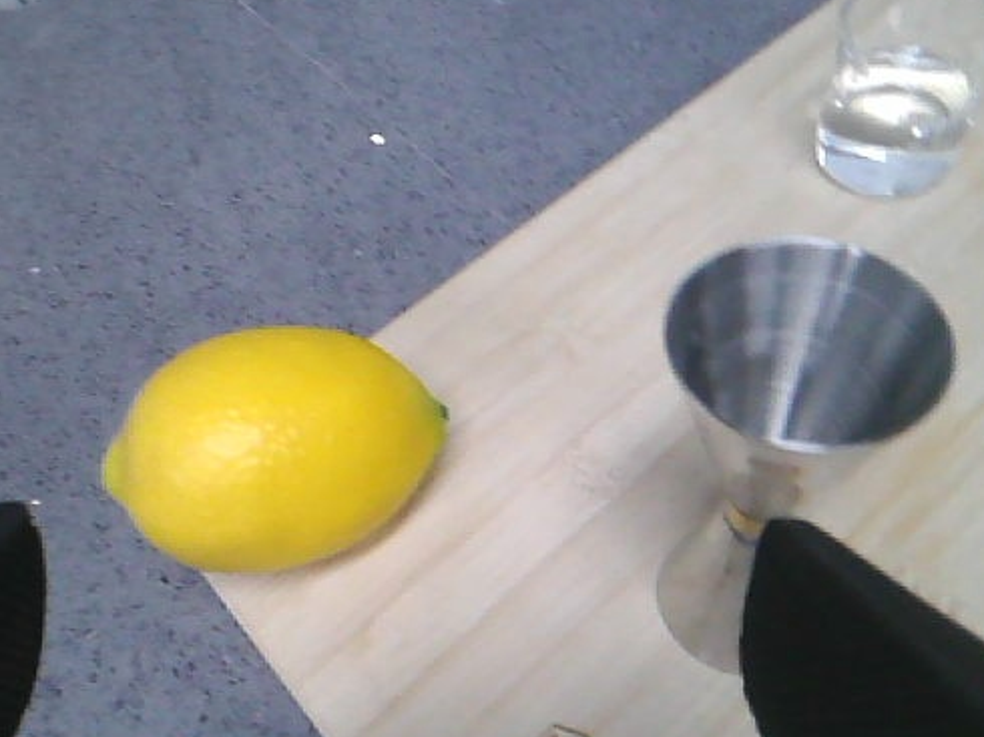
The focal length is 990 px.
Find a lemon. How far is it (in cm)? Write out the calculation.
Pixel: (274, 444)
Edge pixels: (167, 551), (374, 344)
Apparent span = √((374 − 167)² + (551 − 344)²) = 293 px
Actual span ≈ 7.5 cm
Distance from the camera = focal length × actual span ÷ apparent span = 990 × 7.5 ÷ 293 = 25.3 cm
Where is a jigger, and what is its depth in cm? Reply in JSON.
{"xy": [810, 350], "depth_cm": 19.0}
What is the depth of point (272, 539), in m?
0.25
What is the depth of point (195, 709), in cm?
28.3
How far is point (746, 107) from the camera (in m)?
0.38
